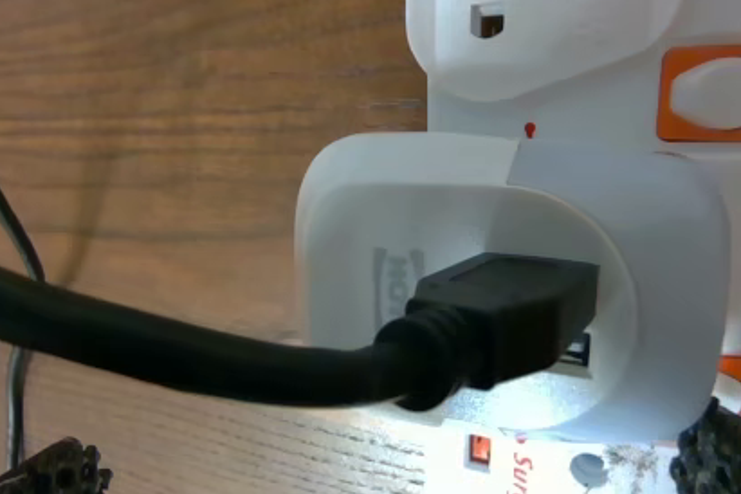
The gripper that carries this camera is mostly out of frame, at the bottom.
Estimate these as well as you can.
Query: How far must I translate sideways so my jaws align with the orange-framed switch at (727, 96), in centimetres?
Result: right 6.0 centimetres
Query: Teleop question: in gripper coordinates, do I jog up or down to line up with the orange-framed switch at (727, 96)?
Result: up
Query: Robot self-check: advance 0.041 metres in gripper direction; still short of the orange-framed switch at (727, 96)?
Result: no
